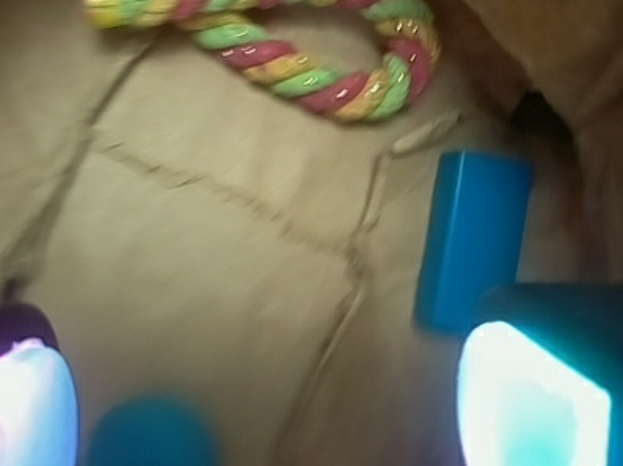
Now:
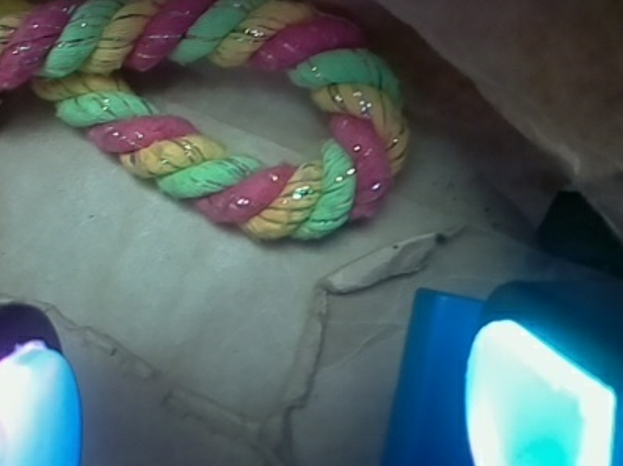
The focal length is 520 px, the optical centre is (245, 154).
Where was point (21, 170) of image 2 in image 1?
[169, 82]
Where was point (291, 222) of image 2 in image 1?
[368, 108]
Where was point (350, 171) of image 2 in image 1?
[407, 74]
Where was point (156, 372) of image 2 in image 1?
[280, 214]
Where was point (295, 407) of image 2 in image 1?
[370, 229]
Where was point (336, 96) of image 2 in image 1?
[397, 26]
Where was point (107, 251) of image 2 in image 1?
[238, 136]
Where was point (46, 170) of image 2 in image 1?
[188, 81]
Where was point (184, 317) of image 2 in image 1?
[295, 177]
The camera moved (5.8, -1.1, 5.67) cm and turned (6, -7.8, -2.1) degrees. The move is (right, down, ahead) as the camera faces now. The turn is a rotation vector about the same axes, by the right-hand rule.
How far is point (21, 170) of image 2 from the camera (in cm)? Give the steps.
Same point in image 1: (169, 82)
Lens distortion: small
Corrected for the turn = (169, 82) rotated by (-6, 7.8, 2.1) degrees = (242, 136)
Disparity in x = 242 - 21 = 221 px
Pixels from centre = 242 - 245 = -3 px
Depth = (focal length * move right - pixels from centre * move ahead) / disparity = (520 * 5.8 - (-3) * 5.67) / 221 = (3016 - (-17.01)) / 221 = 3033.01 / 221 = 13.7 cm
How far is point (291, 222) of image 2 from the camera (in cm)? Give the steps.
Same point in image 1: (368, 108)
Lens distortion: small
Corrected for the turn = (368, 108) rotated by (-6, 7.8, 2.1) degrees = (446, 168)
Disparity in x = 446 - 291 = 155 px
Pixels from centre = 446 - 245 = 201 px
Depth = (focal length * move right - pixels from centre * move ahead) / disparity = (520 * 5.8 - 201 * 5.67) / 155 = (3016 - 1139.67) / 155 = 1876.33 / 155 = 12.1 cm
